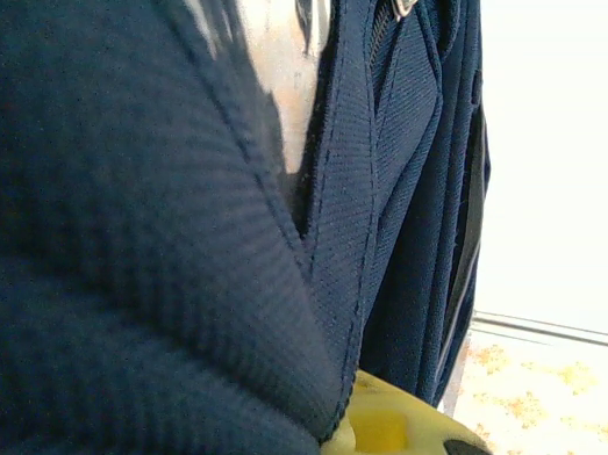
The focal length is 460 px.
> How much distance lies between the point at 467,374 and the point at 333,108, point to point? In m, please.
approx. 0.794 metres
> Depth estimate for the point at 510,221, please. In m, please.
approx. 0.618 metres
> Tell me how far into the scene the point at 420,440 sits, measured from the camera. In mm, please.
approx. 63 millimetres
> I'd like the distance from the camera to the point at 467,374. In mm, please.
approx. 790 millimetres
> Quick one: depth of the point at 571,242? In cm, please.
approx. 60.4 centimetres
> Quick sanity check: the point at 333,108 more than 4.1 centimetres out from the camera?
yes
